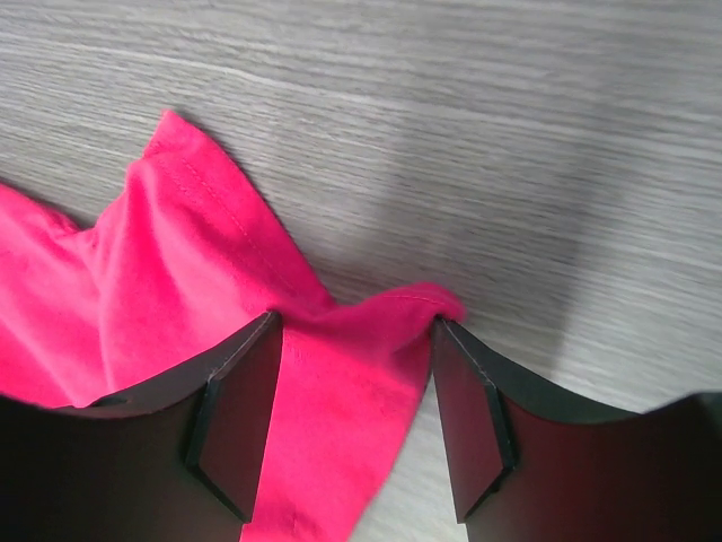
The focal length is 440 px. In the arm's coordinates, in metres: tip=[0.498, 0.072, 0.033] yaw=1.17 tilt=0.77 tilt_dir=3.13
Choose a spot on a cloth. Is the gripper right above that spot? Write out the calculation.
Cloth: at (119, 299)
Going straight down, the gripper lands at: (360, 319)
Gap right in the picture ≈ -0.102 m
Gap up in the picture ≈ 0.000 m
Picture right, in the arm's axes = (cos(yaw), sin(yaw)) = (cos(1.17), sin(1.17)) = (0.390, 0.921)
Picture up, in the arm's axes = (-sin(yaw), cos(yaw)) = (-0.921, 0.390)
Move = gap right × picture right + gap up × picture up = -0.102 × (0.390, 0.921) + 0.000 × (-0.921, 0.390) = (-0.040, -0.094) m
Goal = tip + move = (0.498, 0.072) + (-0.040, -0.094) = (0.458, -0.022) m
Length of the move = √((-0.040)² + (-0.094)²) = 0.102 m
Lined up (within 0.02 m)? 0.102 ≥ 0.02, so no
